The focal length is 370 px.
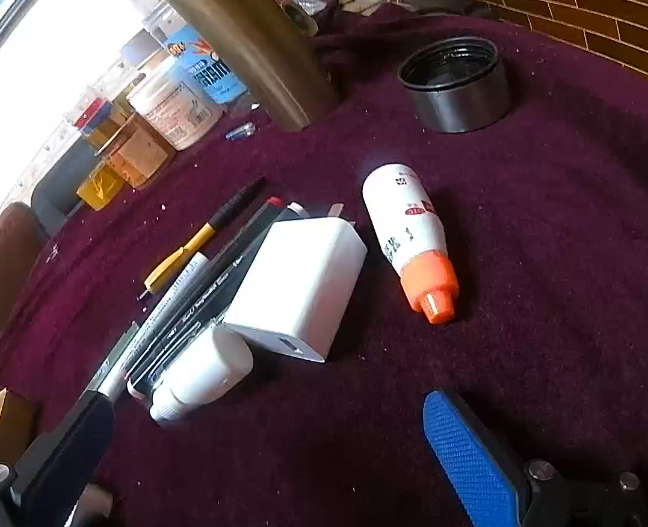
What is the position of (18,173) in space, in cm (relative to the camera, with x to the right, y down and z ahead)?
(-152.1, -50.0, 138.5)

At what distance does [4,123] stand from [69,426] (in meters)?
1.981

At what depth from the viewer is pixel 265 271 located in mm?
156

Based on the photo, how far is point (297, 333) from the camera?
13.1 centimetres

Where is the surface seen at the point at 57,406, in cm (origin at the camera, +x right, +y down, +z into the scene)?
(-22.0, 11.9, 23.7)

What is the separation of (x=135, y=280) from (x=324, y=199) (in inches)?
7.15

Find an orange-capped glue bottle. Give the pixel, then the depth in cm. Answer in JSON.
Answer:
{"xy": [413, 243], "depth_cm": 13.3}

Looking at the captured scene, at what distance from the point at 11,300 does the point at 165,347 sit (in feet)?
5.235

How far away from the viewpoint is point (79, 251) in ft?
1.478

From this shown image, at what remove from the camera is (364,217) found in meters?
0.184

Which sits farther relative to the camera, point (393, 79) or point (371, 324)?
point (393, 79)

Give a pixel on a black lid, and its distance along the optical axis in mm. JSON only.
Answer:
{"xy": [455, 83], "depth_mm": 161}

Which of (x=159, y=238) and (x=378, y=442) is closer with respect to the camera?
(x=378, y=442)

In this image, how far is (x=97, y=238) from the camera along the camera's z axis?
42.8cm

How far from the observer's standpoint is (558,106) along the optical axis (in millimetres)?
151

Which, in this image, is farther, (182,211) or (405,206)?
(182,211)

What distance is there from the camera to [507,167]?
15.4 cm

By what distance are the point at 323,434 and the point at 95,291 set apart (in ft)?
1.003

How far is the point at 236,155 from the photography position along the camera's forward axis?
1.048ft
